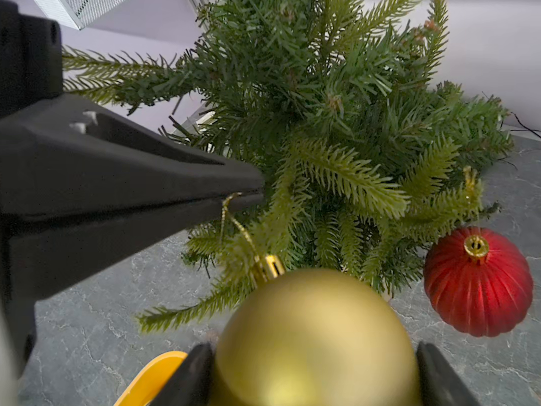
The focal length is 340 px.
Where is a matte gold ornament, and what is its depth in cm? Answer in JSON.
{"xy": [314, 393], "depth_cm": 7.0}
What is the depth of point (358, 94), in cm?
20.5
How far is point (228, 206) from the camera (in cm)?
12.0
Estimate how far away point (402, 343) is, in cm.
8.0
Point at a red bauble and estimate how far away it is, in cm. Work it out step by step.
Pixel: (478, 278)
Opposite edges: (439, 314), (518, 250)
Apparent span = sqrt((518 - 439)^2 + (314 - 250)^2) = 102 px
Actual span: about 5.3 cm
Depth = focal length * actual span / apparent span = 340 * 5.3 / 102 = 17.7 cm
